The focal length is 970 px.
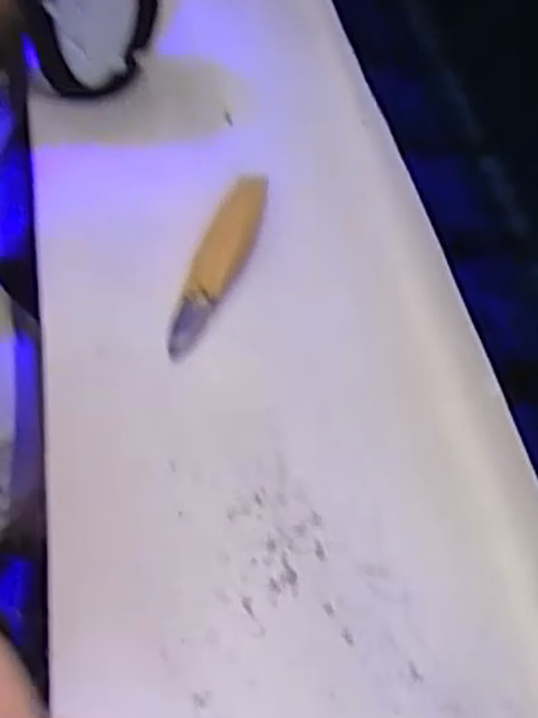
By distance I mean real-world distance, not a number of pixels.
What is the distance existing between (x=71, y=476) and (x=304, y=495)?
129mm

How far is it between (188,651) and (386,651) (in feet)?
0.32

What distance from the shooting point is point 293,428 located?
561mm

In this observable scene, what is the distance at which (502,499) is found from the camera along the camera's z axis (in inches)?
20.92

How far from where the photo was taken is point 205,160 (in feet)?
2.33

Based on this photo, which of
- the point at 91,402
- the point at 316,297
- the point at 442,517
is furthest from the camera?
the point at 316,297

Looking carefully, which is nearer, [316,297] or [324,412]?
[324,412]

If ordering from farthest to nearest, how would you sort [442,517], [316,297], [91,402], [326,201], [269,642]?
[326,201] → [316,297] → [91,402] → [442,517] → [269,642]

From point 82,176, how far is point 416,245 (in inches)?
9.57

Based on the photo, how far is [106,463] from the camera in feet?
1.76

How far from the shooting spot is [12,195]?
933 millimetres

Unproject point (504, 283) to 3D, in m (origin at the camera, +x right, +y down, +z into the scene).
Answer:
(0.188, -0.058, 0.788)

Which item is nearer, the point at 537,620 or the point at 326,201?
the point at 537,620

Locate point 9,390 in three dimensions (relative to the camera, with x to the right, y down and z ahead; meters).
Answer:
(-0.198, 0.026, 0.748)

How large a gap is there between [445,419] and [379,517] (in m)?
0.09

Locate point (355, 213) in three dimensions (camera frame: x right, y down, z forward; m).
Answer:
(0.060, -0.097, 0.686)

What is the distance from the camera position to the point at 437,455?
21.91 inches

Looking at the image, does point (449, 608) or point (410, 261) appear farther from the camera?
point (410, 261)

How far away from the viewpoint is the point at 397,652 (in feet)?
1.51

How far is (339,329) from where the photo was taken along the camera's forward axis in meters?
0.62

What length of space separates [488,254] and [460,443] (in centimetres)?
28.9

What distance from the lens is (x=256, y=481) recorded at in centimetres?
52.5

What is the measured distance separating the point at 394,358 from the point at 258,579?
0.593ft
